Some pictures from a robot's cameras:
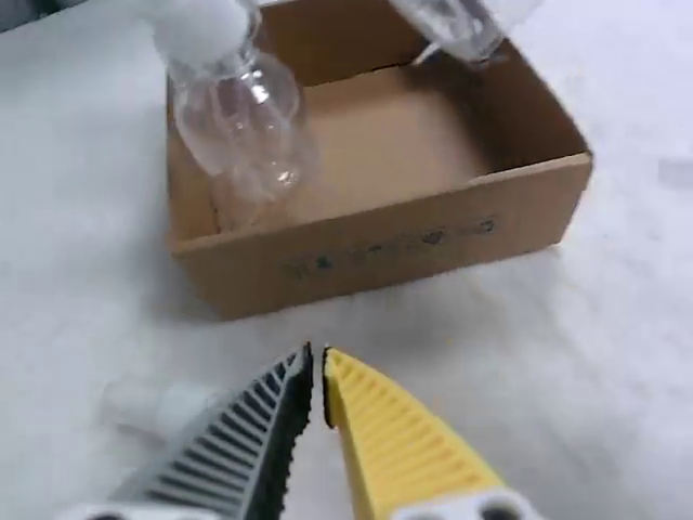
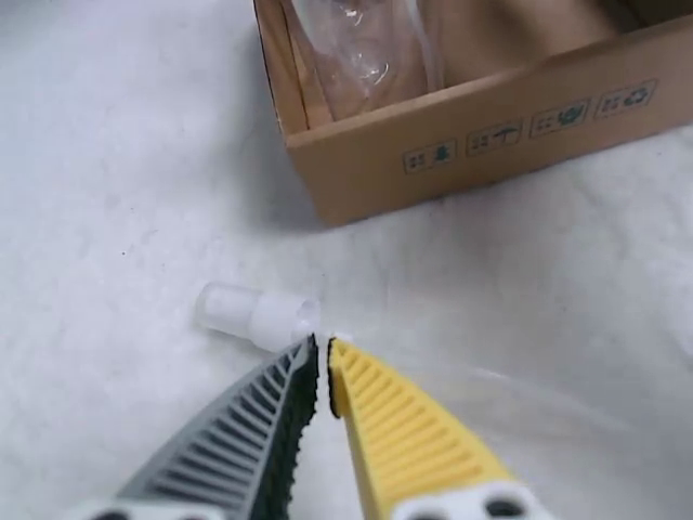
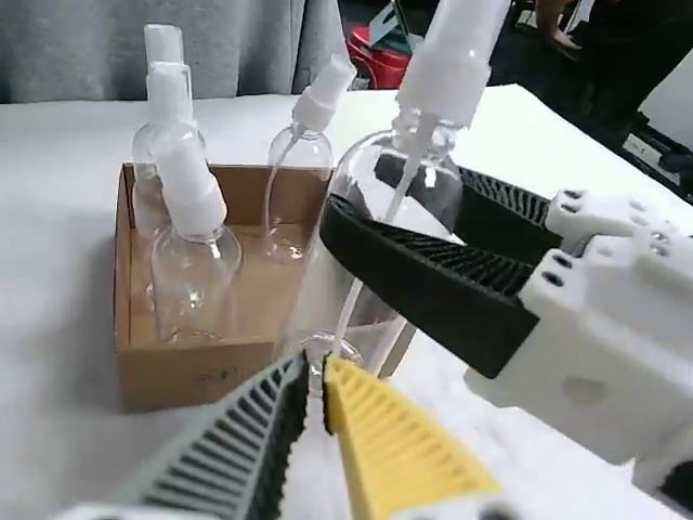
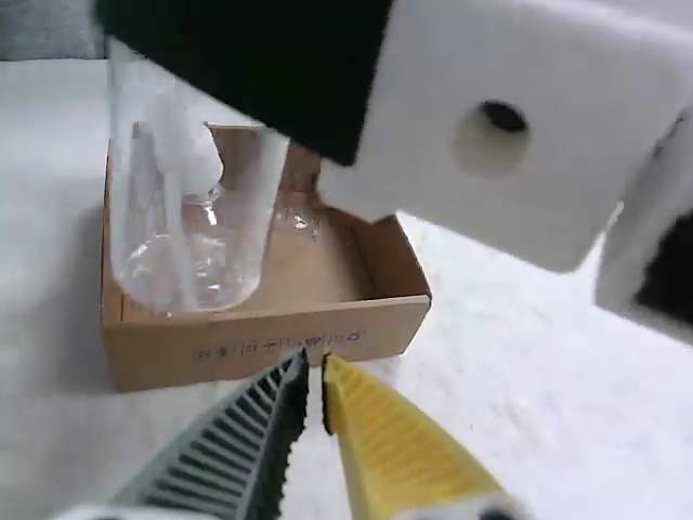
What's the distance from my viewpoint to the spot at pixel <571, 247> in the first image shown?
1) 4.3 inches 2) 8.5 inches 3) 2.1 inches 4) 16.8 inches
2)
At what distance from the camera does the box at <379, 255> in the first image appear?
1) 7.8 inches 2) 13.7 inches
1)
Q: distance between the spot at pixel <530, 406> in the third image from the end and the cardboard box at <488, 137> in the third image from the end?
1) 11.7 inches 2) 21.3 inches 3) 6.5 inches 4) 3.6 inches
4)
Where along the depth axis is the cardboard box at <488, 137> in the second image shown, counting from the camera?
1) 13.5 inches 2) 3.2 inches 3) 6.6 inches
3)
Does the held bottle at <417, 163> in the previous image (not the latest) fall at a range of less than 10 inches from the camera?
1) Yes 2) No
1)
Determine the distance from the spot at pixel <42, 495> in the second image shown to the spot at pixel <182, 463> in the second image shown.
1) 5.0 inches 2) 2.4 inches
1)
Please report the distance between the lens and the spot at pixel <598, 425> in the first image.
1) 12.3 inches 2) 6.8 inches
2)
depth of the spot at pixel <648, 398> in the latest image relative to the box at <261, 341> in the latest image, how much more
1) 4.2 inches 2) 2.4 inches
2)
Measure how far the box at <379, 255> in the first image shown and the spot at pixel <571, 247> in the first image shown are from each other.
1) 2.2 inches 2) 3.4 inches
2)
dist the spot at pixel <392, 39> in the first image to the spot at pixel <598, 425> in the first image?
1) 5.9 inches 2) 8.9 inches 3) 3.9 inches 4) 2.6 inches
2)
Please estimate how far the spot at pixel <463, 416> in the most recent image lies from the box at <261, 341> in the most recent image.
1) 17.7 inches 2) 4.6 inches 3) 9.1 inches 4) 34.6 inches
2)
